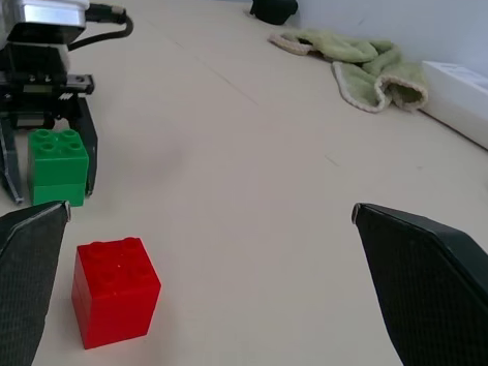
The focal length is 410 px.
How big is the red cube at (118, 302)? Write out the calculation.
True size ≈ 4.7 cm
Edges: (103, 242), (128, 340)
Size in the image = √((128 - 103)² + (340 - 242)²) = 101 px
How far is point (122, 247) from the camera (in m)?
0.19
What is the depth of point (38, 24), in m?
0.23
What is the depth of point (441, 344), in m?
0.07
